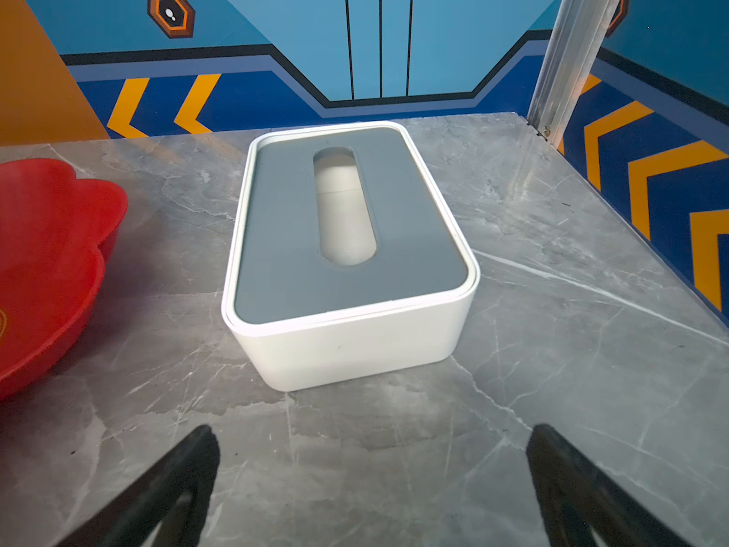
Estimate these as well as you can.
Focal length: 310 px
Q: farther from camera: the spot at pixel (x=190, y=238) than the spot at pixel (x=355, y=416)? Write 1 for yes and 0 for no.
A: 1
Q: Is the dish at pixel (x=30, y=246) nearer the camera than the spot at pixel (x=636, y=456), or is it the reverse?
A: spot at pixel (x=636, y=456)
Q: how far away is the spot at pixel (x=695, y=522) from the camera in this shot
In cm, please. No need to be exact.
A: 13
Q: Distance of the spot at pixel (x=81, y=219) from the lens in cm? No need to be exact.
A: 24
Q: What is the distance between the camera and the spot at pixel (x=649, y=432) in cm? No need to be exact.
A: 16
Q: Estimate the distance between the camera and the spot at pixel (x=547, y=162). In cm, please. No need to be exact.
A: 32
